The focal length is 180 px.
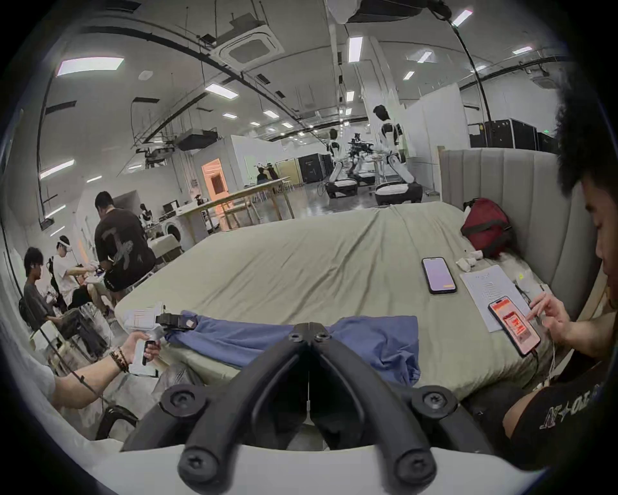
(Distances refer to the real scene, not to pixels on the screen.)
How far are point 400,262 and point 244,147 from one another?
813.1cm

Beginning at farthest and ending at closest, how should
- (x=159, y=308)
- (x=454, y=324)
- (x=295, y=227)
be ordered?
(x=295, y=227) → (x=159, y=308) → (x=454, y=324)

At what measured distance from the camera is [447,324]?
299mm

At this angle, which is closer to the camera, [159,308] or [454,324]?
[454,324]

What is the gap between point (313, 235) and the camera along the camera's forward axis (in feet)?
3.111

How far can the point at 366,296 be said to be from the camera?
458 mm

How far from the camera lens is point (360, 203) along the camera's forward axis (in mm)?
3203

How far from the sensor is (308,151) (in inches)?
298.53

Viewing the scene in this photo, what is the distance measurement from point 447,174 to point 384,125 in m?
1.614

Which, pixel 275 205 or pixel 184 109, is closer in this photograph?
pixel 275 205

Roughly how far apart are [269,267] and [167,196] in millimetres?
8055

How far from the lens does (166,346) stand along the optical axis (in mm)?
395

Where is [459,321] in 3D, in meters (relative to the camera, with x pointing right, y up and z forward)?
(0.332, -0.163, 0.292)

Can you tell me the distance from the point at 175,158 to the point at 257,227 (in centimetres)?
804.7

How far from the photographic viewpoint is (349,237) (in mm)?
814

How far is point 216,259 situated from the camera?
3.167ft

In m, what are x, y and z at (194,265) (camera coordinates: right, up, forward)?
(-0.702, -0.108, 0.978)

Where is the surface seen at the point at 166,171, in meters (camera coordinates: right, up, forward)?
(-6.115, 3.275, 5.848)

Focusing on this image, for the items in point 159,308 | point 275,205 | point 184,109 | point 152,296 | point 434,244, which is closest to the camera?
point 159,308

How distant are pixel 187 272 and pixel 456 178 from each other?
1595mm

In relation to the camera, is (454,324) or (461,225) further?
(461,225)

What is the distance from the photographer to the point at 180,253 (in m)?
2.071

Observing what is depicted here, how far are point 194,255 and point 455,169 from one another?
5.752 ft
